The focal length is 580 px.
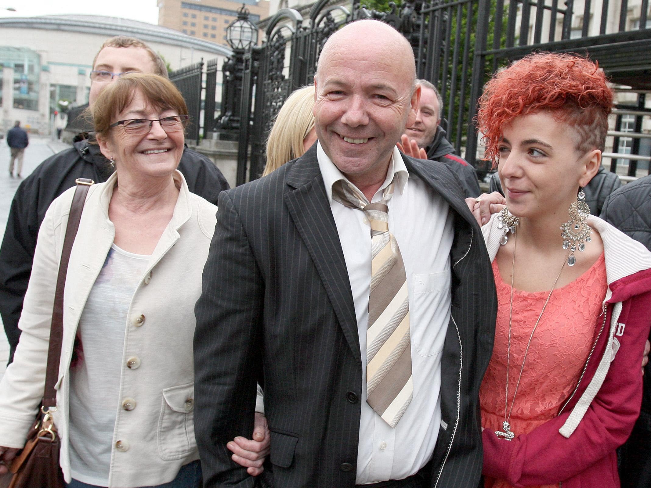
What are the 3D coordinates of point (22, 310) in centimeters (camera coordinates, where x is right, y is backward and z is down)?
(-120, -231, 26)

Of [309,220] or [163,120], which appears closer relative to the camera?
[309,220]

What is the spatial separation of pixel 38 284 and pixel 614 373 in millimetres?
2078

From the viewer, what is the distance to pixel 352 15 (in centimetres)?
712

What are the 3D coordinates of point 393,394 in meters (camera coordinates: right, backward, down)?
(0.21, -1.77, 0.45)

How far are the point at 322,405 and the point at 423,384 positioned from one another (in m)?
0.35

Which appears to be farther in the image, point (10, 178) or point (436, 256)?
point (10, 178)

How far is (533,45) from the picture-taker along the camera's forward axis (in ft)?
15.8

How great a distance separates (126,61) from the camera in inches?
124

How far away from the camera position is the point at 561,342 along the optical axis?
1.98m

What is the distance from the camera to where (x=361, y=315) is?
1800mm

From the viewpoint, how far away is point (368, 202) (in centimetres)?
194

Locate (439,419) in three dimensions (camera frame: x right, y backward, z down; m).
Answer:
(0.37, -1.90, 0.57)

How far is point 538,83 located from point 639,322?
0.87m

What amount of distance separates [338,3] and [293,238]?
26.5 meters

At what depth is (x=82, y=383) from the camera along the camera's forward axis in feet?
7.08

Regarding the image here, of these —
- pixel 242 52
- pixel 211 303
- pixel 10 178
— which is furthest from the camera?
pixel 10 178

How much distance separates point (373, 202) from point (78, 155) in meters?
1.80

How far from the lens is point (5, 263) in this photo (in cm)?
271

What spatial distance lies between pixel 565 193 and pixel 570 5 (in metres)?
4.91

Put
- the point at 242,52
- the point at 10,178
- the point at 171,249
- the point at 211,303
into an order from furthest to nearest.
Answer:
the point at 10,178 → the point at 242,52 → the point at 171,249 → the point at 211,303

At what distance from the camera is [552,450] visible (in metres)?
1.94
